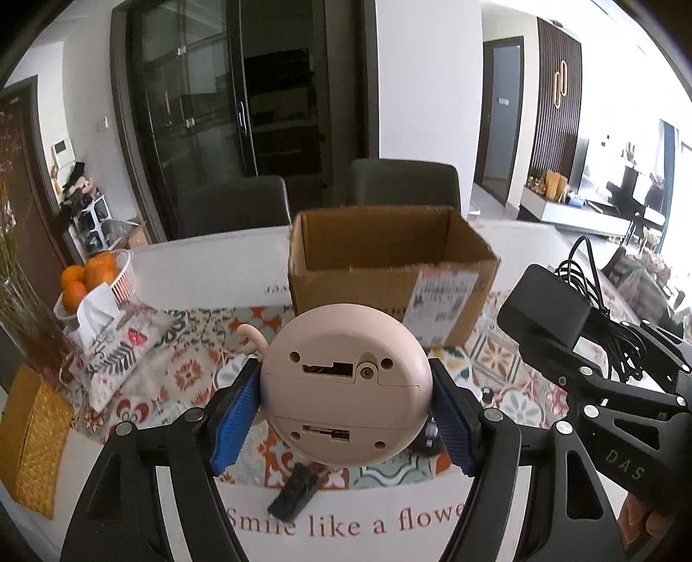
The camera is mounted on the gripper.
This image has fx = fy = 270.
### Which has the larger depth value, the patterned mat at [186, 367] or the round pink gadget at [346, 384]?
the patterned mat

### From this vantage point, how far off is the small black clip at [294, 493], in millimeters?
207 millimeters

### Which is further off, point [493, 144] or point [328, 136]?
point [493, 144]

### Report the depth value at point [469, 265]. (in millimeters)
259 millimeters

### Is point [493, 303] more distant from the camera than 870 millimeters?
no

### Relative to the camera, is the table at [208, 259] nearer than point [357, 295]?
no

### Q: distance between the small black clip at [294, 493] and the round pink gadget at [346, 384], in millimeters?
210 millimeters

